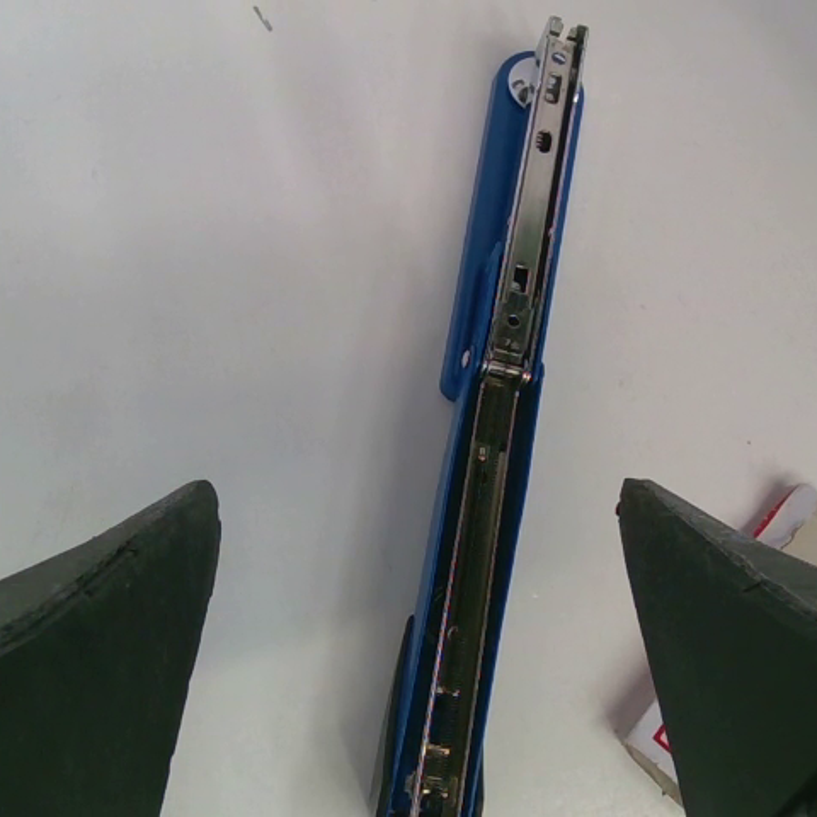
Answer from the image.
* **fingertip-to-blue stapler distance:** 83 mm.
